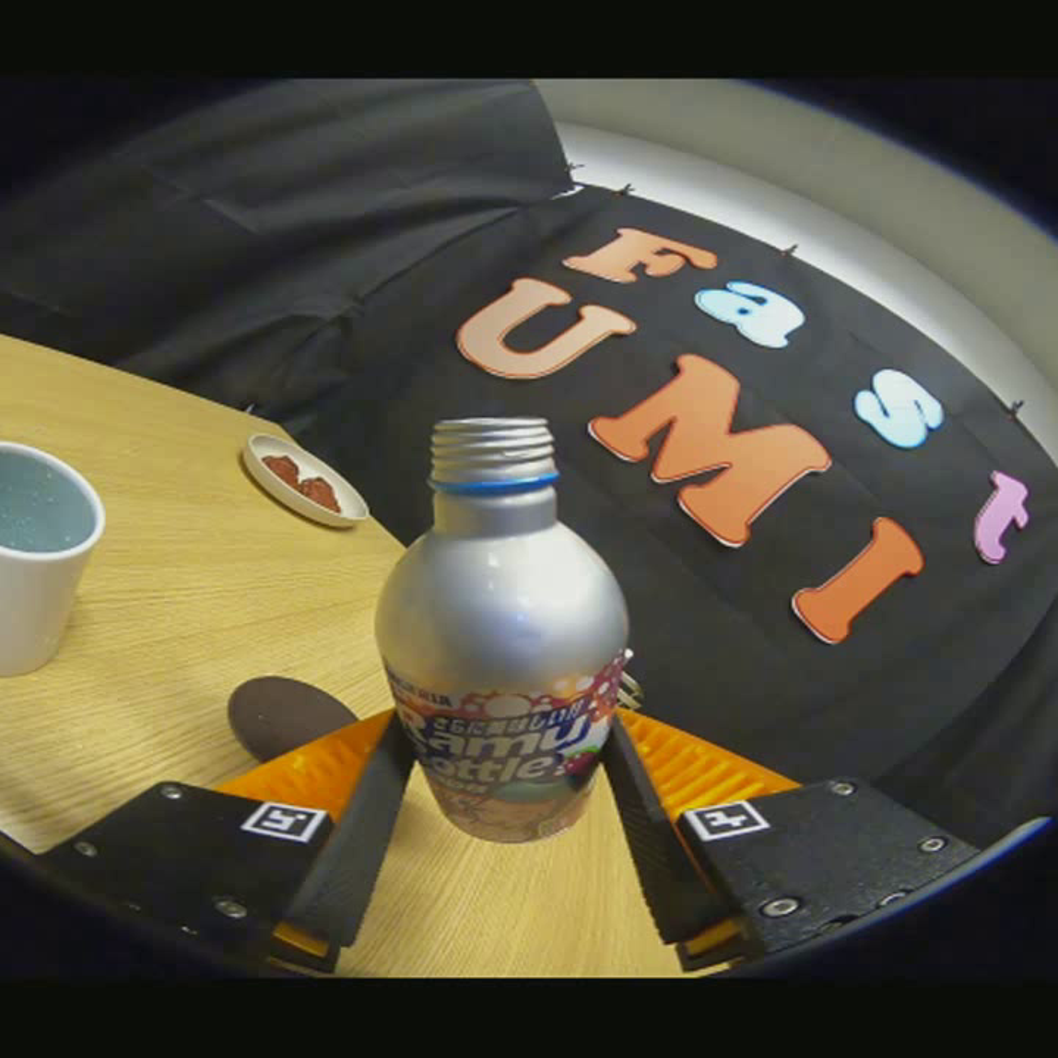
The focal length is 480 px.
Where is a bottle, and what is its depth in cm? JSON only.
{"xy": [504, 600], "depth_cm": 9.9}
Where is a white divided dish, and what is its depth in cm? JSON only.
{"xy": [347, 519], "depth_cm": 59.0}
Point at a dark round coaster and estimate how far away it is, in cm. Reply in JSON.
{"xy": [282, 714], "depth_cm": 24.3}
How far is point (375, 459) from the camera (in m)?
0.95
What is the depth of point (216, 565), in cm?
32.2
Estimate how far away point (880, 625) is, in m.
0.66
